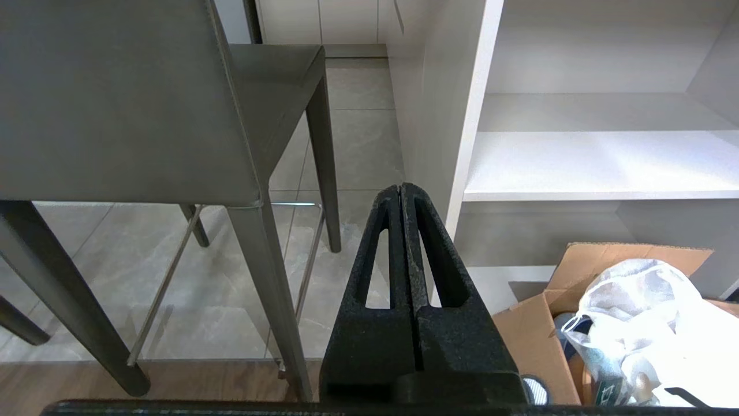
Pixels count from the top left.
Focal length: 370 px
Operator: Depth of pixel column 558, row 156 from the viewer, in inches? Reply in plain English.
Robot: Looks like 23.3 inches.
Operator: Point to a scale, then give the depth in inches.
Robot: I can't see the scale here.
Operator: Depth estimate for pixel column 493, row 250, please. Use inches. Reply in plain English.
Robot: It's roughly 35.6 inches from the lens.
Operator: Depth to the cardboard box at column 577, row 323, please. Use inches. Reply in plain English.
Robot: It's roughly 23.4 inches from the lens.
